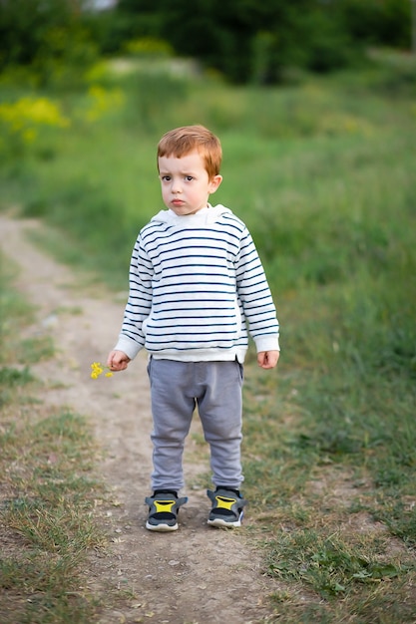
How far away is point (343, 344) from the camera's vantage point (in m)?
4.52

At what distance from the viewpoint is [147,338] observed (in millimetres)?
2807

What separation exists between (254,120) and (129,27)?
13.7 metres

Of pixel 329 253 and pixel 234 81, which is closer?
pixel 329 253

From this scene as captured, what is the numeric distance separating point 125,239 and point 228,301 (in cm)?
465

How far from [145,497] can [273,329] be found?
2.91 feet

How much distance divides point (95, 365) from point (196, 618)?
3.15 ft

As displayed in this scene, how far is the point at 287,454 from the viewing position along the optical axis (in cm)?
360

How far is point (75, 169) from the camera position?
10117mm

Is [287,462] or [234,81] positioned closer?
[287,462]

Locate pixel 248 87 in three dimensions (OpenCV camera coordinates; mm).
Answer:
(1024, -5632, 20219)

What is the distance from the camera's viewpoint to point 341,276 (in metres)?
5.45

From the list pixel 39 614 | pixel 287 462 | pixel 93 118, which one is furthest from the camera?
pixel 93 118

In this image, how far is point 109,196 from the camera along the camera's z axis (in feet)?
27.9

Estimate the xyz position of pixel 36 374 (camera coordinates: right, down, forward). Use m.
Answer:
(-0.95, 0.34, 4.47)

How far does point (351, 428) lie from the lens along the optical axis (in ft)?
12.3

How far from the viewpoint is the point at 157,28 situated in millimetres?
25906

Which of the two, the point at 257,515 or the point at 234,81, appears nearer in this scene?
the point at 257,515

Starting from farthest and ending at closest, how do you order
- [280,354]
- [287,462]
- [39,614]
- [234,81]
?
[234,81], [280,354], [287,462], [39,614]

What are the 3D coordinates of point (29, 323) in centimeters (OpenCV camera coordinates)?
(-120, 8, 541)

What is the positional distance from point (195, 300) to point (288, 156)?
316 inches

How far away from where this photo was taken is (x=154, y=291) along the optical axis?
2.80m

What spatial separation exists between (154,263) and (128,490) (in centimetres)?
100
